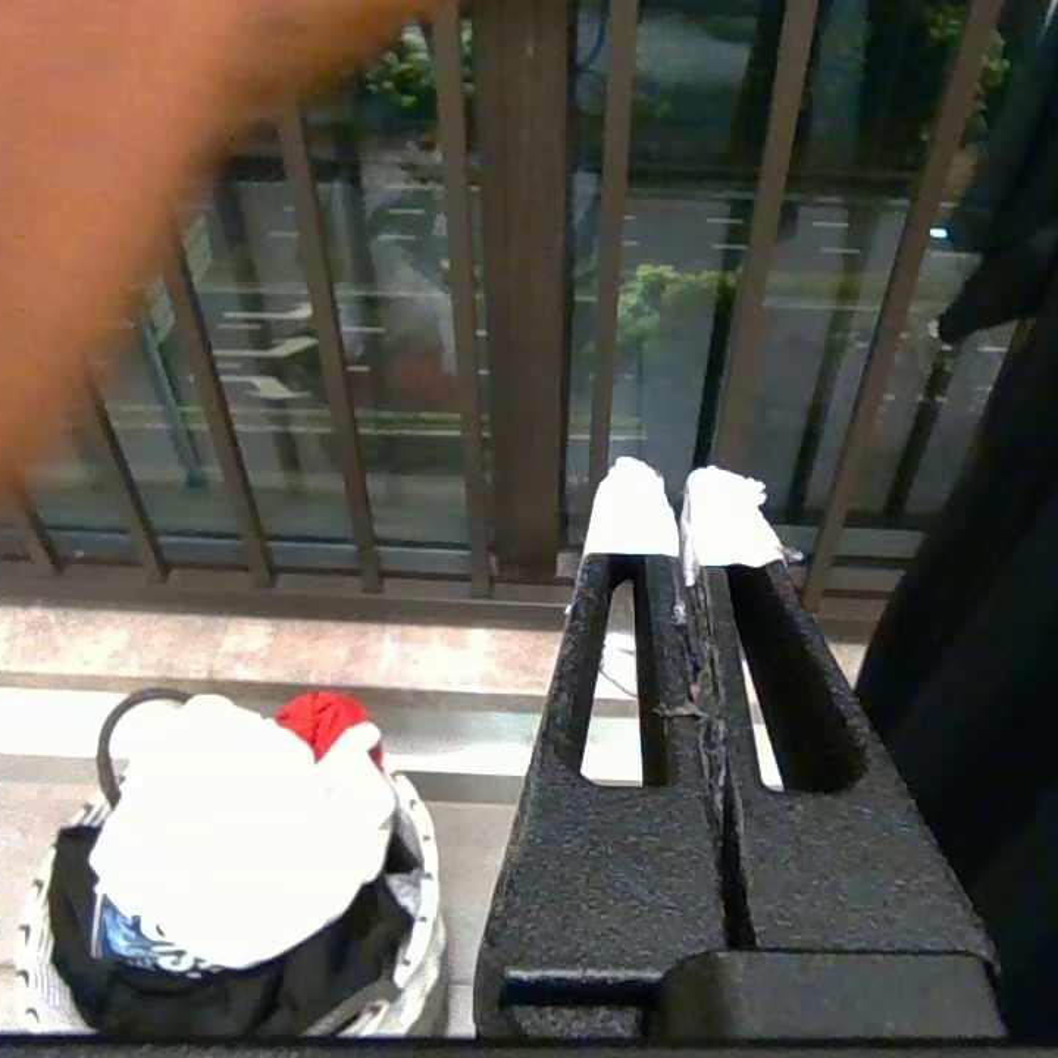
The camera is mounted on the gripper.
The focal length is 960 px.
I need the width of the white cloth @ 240,847. Answer in millimeters. Tell me briefly.
It measures about 236 millimeters.
Please estimate how far the red cloth @ 318,714 lies from the white cloth @ 240,847. Answer in millimeters. Tell me briefly.
Somewhere around 174 millimeters.
Tell me the distance from the viewpoint to the laundry basket. Answer in millimeters. Tell me briefly.
788 millimeters from the camera.
